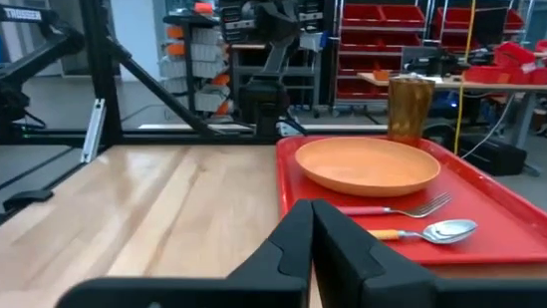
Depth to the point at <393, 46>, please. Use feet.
~12.7 ft

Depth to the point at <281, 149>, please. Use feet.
~2.2 ft

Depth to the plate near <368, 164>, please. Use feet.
~2.0 ft

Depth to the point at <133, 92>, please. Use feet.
~13.6 ft

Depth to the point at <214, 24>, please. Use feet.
~9.7 ft

